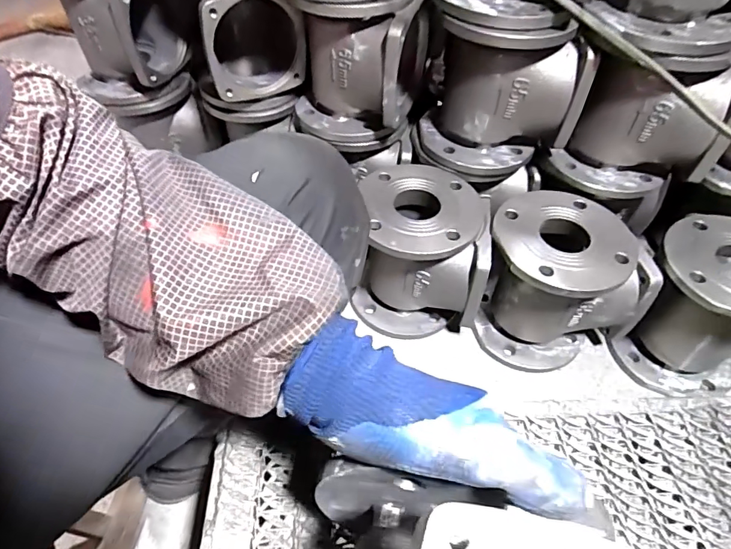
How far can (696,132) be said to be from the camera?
0.576m

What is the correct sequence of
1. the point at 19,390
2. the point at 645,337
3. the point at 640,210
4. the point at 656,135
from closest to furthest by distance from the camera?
the point at 19,390
the point at 656,135
the point at 645,337
the point at 640,210

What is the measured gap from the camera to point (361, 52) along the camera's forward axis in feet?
2.113

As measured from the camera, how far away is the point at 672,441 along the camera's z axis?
0.435 metres

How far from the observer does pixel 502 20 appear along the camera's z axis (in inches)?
21.20

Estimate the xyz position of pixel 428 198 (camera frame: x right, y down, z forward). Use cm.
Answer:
(9.1, -11.0, 69.1)

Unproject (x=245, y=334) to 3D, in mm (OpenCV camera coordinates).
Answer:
(-59, 30, 236)

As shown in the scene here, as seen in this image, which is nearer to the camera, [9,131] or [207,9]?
[9,131]

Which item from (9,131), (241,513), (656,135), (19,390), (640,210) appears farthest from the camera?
(640,210)

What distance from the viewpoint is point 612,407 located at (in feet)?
1.486

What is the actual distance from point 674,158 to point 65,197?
0.675 meters

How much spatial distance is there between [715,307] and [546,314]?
0.619ft

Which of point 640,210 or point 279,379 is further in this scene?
point 640,210

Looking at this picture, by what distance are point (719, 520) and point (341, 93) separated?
0.645m

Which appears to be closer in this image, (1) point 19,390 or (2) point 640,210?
(1) point 19,390

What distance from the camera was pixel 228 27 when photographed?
842 millimetres

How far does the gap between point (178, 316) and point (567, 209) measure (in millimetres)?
556

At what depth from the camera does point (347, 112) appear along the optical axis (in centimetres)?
73.2

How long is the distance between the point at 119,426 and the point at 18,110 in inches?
6.79

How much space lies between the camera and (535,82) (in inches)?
24.06

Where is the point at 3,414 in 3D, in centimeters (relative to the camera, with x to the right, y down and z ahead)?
(-19.1, 7.4, 25.2)

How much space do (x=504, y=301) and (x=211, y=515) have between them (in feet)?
1.469

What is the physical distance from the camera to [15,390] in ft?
0.841
